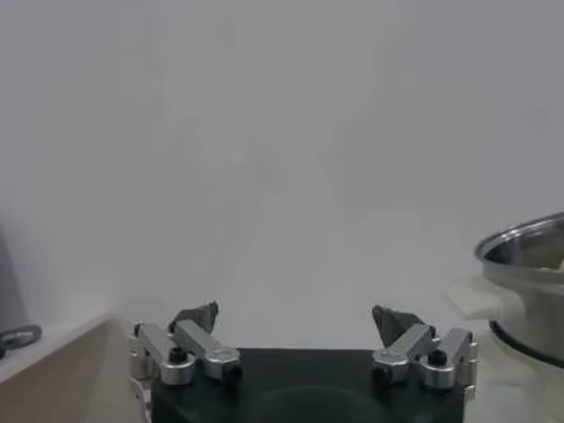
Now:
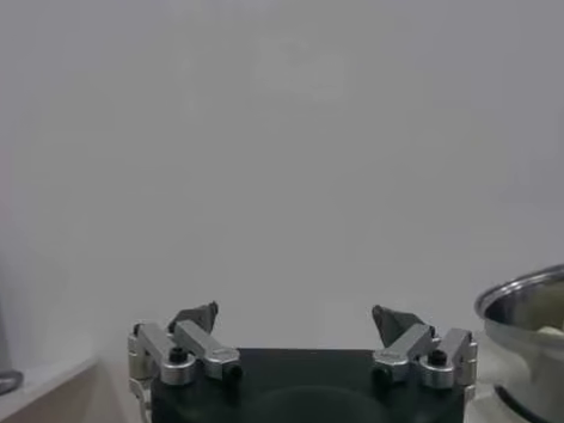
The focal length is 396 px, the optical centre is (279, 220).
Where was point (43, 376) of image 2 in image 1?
[60, 331]
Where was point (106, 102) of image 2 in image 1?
[105, 59]
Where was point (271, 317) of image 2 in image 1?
[277, 271]
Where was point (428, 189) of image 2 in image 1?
[431, 143]
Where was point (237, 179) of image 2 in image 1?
[240, 137]
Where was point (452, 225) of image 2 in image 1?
[454, 178]
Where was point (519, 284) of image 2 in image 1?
[518, 232]
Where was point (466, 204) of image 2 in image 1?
[469, 158]
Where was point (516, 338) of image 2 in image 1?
[513, 276]
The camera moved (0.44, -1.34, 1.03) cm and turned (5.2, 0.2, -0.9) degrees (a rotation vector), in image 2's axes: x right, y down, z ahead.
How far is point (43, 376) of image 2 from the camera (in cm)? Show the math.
In image 1: (60, 331)
Lens distortion: small
With the camera's turn undone = (60, 331) rotated by (-5.2, -0.2, 0.9) degrees = (50, 368)
Disparity in y = 368 − 376 = -8 px, too small to triangulate
Depth by eye ≈ 67.2 cm
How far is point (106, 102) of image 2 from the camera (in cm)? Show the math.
In image 1: (105, 59)
Lens distortion: small
With the camera's turn undone = (105, 59) rotated by (-5.2, -0.2, 0.9) degrees = (111, 97)
Disparity in x = 111 − 106 = 5 px, too small to triangulate
Depth by eye ≈ 77.1 cm
